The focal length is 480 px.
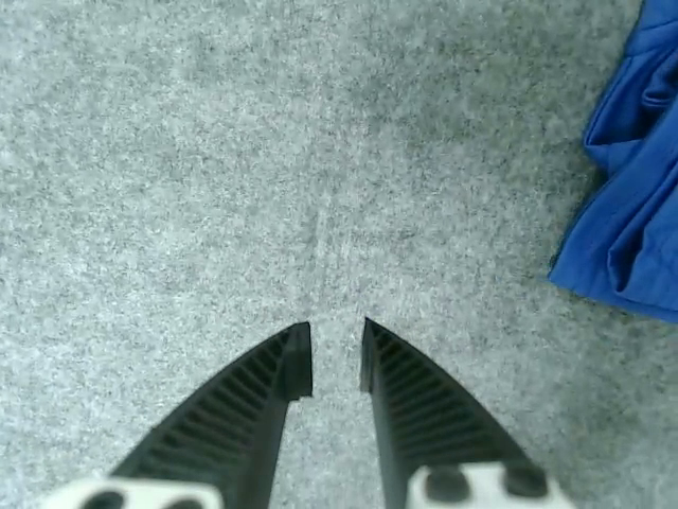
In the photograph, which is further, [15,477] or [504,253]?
[15,477]

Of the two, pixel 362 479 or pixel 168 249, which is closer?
pixel 168 249

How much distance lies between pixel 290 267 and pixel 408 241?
5.6 centimetres

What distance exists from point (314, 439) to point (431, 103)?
17.3cm

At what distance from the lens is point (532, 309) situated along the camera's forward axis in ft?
0.74

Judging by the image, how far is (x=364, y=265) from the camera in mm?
221

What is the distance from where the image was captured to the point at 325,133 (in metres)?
0.20

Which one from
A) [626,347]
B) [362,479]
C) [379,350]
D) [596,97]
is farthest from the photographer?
[362,479]

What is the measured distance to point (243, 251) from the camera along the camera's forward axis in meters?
0.22

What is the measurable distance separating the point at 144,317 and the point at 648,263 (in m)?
0.23

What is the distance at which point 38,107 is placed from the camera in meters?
0.20

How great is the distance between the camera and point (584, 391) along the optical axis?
23.8 cm

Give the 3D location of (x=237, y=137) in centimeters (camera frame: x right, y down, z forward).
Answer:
(-4.3, -5.1, 20.6)

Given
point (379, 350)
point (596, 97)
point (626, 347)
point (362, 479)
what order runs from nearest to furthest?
1. point (379, 350)
2. point (596, 97)
3. point (626, 347)
4. point (362, 479)

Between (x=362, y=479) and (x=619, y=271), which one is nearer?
(x=619, y=271)

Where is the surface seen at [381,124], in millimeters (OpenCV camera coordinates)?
(19, -56, 204)

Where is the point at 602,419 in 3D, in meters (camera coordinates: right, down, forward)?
(0.133, 0.082, 0.241)

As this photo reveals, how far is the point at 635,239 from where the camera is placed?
0.685ft

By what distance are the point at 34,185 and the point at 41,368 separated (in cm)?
9.2

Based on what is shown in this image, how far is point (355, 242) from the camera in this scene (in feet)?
0.72

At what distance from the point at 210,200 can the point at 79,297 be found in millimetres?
80

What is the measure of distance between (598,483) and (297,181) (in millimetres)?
220

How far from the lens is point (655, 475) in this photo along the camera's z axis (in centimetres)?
25.0
